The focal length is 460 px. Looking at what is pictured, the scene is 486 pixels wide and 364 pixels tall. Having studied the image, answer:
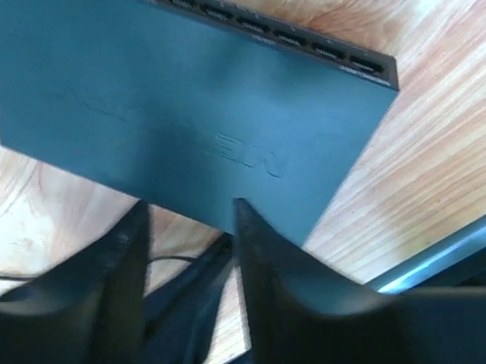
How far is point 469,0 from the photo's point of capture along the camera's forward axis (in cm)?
16.0

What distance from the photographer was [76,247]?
0.986 ft

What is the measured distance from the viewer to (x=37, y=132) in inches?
7.83

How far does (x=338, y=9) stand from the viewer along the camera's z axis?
0.169 m

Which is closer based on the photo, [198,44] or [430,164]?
[198,44]

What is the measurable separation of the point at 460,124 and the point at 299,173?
68 millimetres

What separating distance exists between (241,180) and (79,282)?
0.405 feet

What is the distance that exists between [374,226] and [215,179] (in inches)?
3.48

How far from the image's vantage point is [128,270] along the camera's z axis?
90mm

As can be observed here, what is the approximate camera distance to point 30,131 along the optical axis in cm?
19.9

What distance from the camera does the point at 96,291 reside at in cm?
7.2

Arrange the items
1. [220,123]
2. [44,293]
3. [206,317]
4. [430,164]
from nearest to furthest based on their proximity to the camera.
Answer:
[44,293], [220,123], [430,164], [206,317]

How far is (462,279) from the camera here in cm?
23.5

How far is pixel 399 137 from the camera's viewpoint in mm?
200

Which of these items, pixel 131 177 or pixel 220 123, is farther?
pixel 131 177

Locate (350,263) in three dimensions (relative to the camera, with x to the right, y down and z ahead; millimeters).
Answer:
(58, 43, 256)

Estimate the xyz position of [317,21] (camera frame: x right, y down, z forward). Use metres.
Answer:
(0.028, -0.062, 0.174)

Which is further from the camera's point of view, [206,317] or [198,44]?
[206,317]

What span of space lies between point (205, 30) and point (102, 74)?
4.8 centimetres

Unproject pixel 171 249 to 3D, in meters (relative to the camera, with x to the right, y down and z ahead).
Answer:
(-0.044, 0.041, 0.280)

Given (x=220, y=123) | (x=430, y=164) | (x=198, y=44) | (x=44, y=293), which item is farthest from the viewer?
(x=430, y=164)

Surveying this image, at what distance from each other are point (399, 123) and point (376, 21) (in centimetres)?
4.6

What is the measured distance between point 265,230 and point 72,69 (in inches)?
4.39
